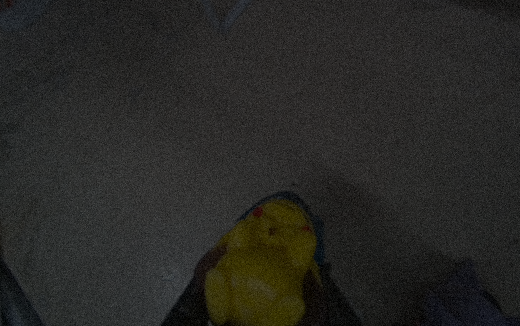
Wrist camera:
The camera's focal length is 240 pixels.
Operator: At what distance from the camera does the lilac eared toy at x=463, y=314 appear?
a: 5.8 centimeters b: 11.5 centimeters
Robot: b
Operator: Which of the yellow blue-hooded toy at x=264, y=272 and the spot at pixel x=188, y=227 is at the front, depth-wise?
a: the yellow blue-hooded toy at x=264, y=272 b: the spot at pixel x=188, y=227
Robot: a
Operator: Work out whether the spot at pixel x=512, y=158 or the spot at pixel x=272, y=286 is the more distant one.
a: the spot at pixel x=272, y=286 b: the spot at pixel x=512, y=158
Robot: b
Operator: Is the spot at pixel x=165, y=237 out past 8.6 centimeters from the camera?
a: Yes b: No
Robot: a
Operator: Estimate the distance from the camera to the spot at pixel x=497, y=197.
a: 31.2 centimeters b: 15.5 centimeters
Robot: b
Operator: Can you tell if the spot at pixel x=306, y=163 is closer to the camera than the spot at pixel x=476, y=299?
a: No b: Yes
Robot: a
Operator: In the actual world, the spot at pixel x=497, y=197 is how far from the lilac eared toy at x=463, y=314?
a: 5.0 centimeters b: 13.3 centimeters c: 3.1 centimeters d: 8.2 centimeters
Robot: d
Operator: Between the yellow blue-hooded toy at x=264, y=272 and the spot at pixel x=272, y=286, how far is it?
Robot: 0.4 centimeters
